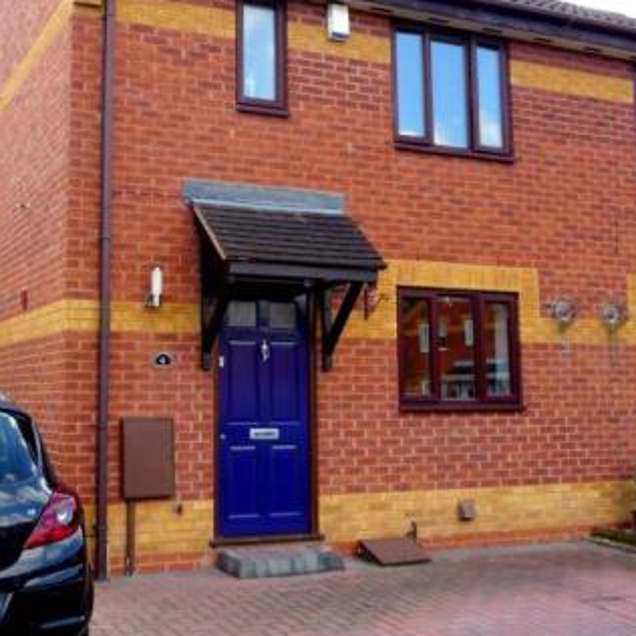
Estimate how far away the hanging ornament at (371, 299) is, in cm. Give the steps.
Edge pixels: (372, 283), (369, 319)
Real size ≈ 29.7 cm
Size in the image = √((372 − 369)² + (319 − 283)²) = 36 px
Focal length ≈ 950 px
Distance = focal length × real size / size in the image = 950 × 29.7 / 36 = 783.8 cm
